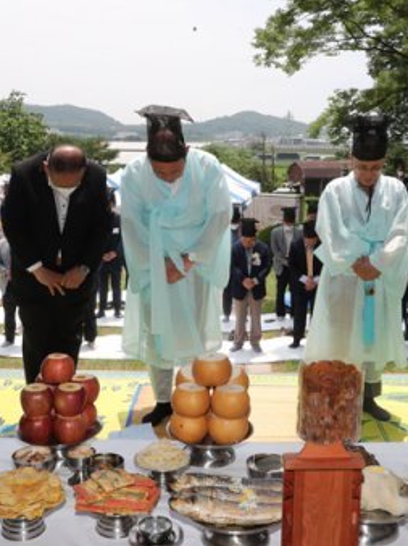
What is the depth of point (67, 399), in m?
2.740
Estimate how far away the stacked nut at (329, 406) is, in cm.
264.6
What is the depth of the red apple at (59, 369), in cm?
287.1
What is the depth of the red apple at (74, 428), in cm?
275.0
